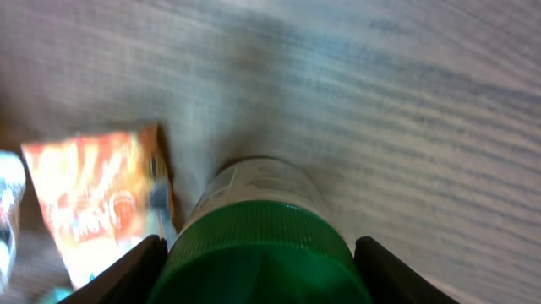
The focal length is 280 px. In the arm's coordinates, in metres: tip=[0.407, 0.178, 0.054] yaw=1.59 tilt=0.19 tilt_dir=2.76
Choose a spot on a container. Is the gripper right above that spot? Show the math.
Container: pixel (259, 252)
Going straight down, the gripper lands at: (260, 187)
Gap right in the image: about -0.004 m
Gap up in the image: about 0.019 m (measured parallel to the ground, though from here the point appears below the landing spot)
Image right, in the arm's axes = (cos(yaw), sin(yaw)) = (cos(1.59), sin(1.59)) = (-0.019, 1.000)
Image up, in the arm's axes = (-sin(yaw), cos(yaw)) = (-1.000, -0.019)
Move = gap right * image right + gap up * image up = -0.004 * (-0.019, 1.000) + 0.019 * (-1.000, -0.019) = (-0.019, -0.004) m
Target = tip + move = (0.407, 0.178) + (-0.019, -0.004) = (0.388, 0.174) m
Distance to move = sqrt((-0.019)^2 + (-0.004)^2) = 0.019 m
Lined up (within 0.02 m)? 0.019 < 0.02, so yes
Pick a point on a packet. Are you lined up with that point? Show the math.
Packet: pixel (98, 173)
Going straight down, the gripper lands at: (260, 187)
Gap right in the image: about -0.071 m
Gap up in the image: about 0.018 m
Image right, in the arm's axes = (cos(yaw), sin(yaw)) = (cos(1.59), sin(1.59)) = (-0.019, 1.000)
Image up, in the arm's axes = (-sin(yaw), cos(yaw)) = (-1.000, -0.019)
Move = gap right * image right + gap up * image up = -0.071 * (-0.019, 1.000) + 0.018 * (-1.000, -0.019) = (-0.017, -0.071) m
Target = tip + move = (0.407, 0.178) + (-0.017, -0.071) = (0.390, 0.107) m
Distance to move = sqrt((-0.017)^2 + (-0.071)^2) = 0.073 m
Lined up (within 0.02 m)? 0.073 >= 0.02, so no
